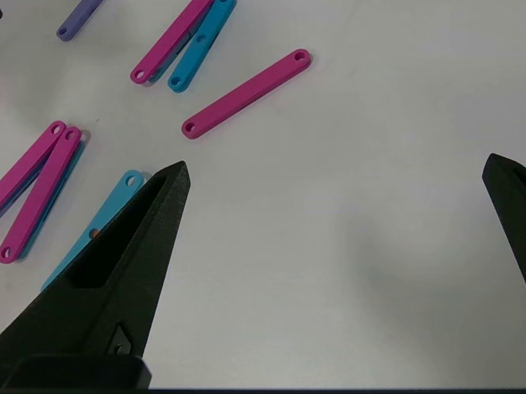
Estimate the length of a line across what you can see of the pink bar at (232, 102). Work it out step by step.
Physical span ≈ 12.7 cm
Opposite edges: (183, 133), (309, 54)
Span in the image = √((309 - 183)² + (133 - 54)²) = 149 px
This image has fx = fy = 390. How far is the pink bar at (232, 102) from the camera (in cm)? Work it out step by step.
Depth = focal length × physical span / span in the image = 390 × 12.7 / 149 = 33.2 cm
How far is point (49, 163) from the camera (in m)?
0.343
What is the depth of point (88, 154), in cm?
35.3
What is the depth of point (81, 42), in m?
0.417
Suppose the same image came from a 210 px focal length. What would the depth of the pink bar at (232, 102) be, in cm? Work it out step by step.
Depth = focal length × physical span / span in the image = 210 × 12.7 / 149 = 17.9 cm
